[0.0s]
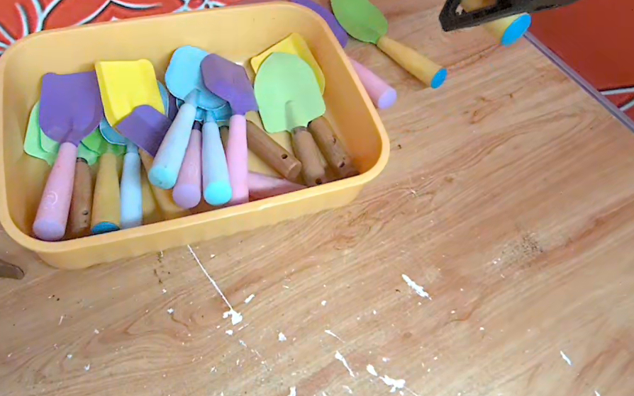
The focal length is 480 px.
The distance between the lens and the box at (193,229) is 15.4 inches.
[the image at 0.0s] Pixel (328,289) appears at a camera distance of 18.0 inches.
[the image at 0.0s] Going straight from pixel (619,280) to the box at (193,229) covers 16.8 inches.
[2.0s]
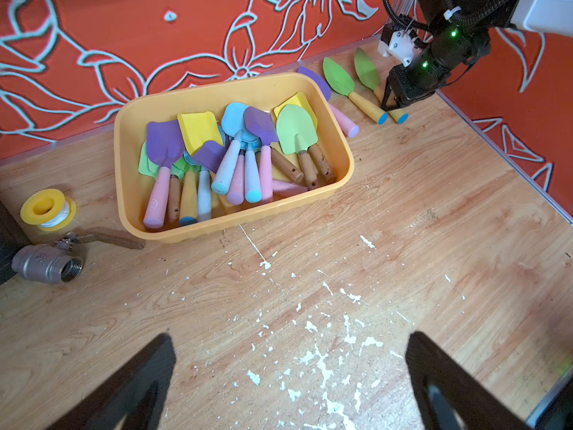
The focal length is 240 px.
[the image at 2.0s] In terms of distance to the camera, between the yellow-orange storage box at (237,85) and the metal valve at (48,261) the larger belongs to the yellow-orange storage box.
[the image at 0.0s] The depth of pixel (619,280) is 21.0 inches.
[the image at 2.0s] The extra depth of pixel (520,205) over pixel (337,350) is 4.7 inches.
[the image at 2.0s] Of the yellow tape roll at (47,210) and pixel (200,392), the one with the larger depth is the yellow tape roll at (47,210).
